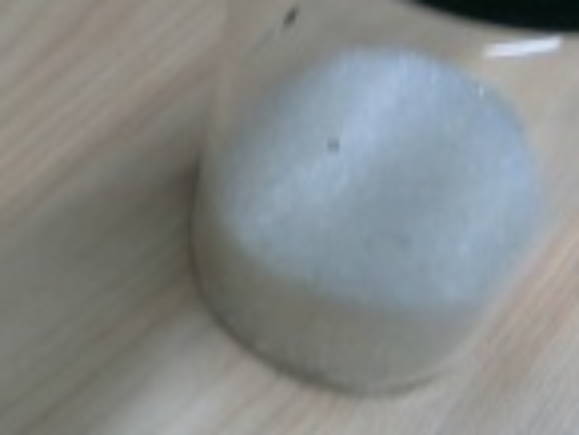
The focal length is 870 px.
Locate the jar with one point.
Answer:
[457, 57]

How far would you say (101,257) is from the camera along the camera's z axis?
17.4 centimetres

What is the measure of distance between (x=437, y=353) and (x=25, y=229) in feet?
0.270

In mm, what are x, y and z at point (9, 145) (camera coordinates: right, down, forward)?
(-61, -15, 184)

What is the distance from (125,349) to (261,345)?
0.025 meters

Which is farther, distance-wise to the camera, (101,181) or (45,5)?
(45,5)

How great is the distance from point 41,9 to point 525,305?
5.11 inches

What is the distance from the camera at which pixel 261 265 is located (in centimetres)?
15.2

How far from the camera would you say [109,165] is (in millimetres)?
186

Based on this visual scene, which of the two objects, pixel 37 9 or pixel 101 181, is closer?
pixel 101 181

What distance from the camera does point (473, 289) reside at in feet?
0.499

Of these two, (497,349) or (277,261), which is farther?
(497,349)

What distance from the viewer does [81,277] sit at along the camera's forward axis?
0.171 metres

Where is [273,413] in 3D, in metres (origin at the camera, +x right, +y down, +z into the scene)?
(-0.004, 0.035, 0.164)

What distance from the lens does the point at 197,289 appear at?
17.4 centimetres

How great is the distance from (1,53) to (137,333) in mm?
79

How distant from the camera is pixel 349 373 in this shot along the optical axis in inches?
6.50

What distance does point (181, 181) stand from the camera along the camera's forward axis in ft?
0.615
